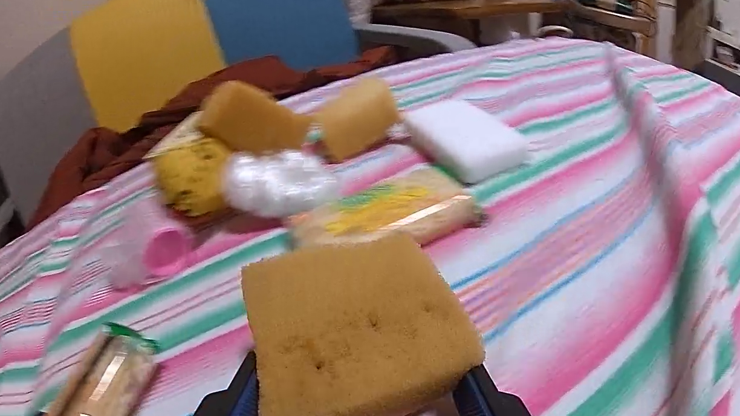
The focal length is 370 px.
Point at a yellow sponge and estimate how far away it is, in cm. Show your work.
Position in the image: (357, 332)
Opposite edges: (257, 368), (455, 293)
Size in the image = sqrt((455 - 257)^2 + (368 - 293)^2) = 212 px
True size ≈ 6.5 cm
Distance from the camera = focal length * true size / size in the image = 370 * 6.5 / 212 = 11.3 cm
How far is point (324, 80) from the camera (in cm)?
50.6
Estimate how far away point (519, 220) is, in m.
0.190
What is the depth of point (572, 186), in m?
0.203
